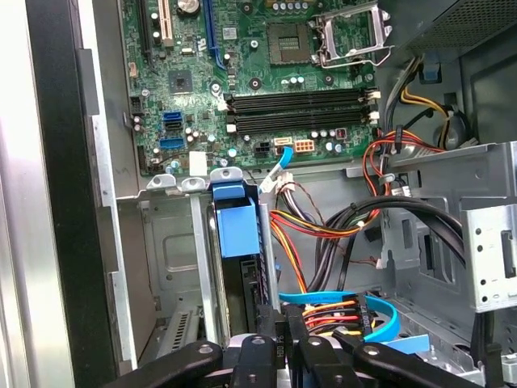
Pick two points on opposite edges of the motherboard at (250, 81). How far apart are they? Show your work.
Physical size ≈ 24.7 cm
Opposite edges: (129, 88), (373, 74)
Apparent size = √((373 − 129)² + (88 − 74)²) = 244 px
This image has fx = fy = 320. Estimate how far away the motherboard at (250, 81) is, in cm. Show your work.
Distance from the camera = focal length × physical size / apparent size = 320 × 24.7 / 244 = 32.4 cm
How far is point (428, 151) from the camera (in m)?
0.302
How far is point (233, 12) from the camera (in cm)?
32.0
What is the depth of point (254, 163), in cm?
32.0
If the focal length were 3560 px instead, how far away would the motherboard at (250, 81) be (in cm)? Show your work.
Distance from the camera = focal length × physical size / apparent size = 3560 × 24.7 / 244 = 360.4 cm
